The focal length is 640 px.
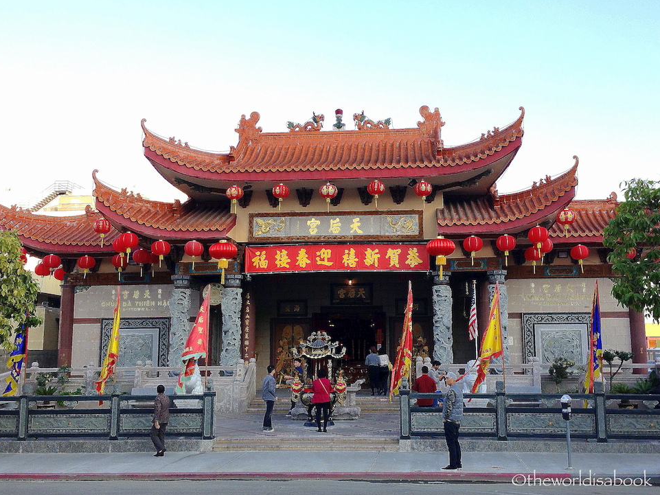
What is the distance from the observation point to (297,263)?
17753 mm

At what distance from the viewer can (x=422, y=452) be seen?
38.6 ft

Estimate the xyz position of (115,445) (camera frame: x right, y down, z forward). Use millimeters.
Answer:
(-4131, 3814, 12375)

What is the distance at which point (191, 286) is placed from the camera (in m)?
18.8

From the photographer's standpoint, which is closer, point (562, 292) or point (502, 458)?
point (502, 458)

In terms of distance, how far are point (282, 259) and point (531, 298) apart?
7.27 meters

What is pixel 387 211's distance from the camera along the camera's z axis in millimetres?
18106

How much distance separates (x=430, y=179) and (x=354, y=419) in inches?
266

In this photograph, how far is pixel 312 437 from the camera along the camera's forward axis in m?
12.8

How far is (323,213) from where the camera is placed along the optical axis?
1813 cm

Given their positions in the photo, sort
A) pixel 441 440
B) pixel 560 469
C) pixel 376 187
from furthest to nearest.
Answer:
pixel 376 187 > pixel 441 440 > pixel 560 469

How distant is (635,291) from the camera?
1192 centimetres

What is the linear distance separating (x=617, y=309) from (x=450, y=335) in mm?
5286

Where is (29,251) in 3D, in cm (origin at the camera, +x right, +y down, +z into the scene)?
(-907, 12, 1941)

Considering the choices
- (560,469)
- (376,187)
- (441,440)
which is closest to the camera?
(560,469)

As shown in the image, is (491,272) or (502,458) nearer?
(502,458)

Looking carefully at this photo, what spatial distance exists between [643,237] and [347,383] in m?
12.1

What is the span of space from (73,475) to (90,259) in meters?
9.95

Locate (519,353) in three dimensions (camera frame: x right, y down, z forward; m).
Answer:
(5.42, 3.04, 18.30)

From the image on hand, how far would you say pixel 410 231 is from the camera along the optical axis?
58.6ft

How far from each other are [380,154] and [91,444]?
11.3 m

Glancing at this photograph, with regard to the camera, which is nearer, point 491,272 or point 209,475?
point 209,475

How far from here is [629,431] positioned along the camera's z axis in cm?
1143
